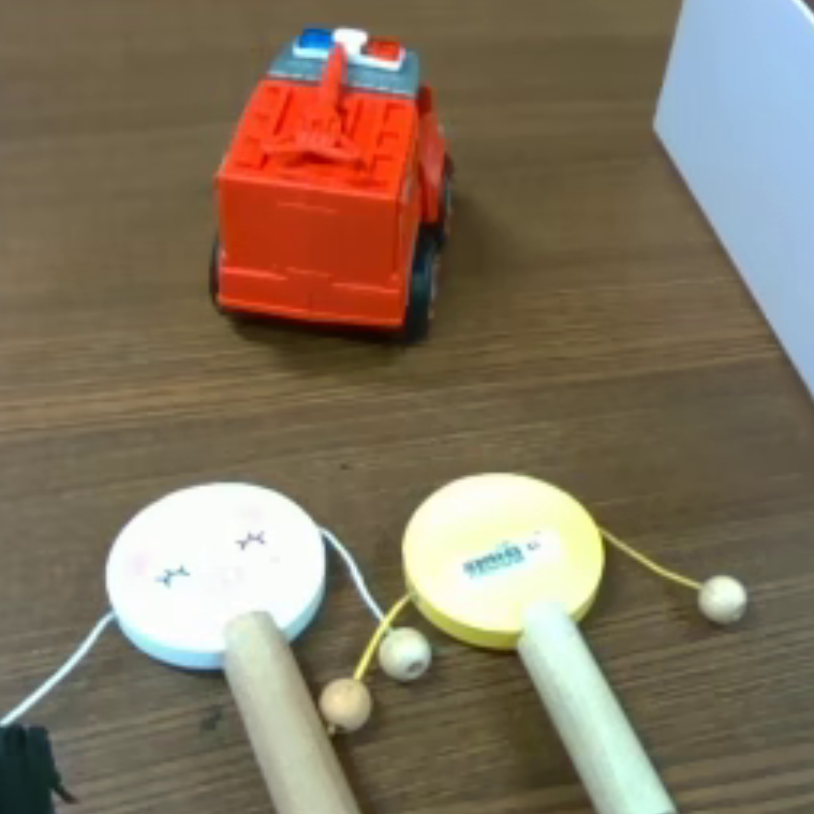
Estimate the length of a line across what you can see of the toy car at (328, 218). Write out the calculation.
Real size ≈ 8.4 cm
Endpoints: (313, 321), (358, 32)
Size in pixels = √((358 − 313)² + (321 − 32)²) = 292 px
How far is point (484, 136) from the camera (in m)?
0.399
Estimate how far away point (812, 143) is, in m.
0.306
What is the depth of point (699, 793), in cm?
23.6
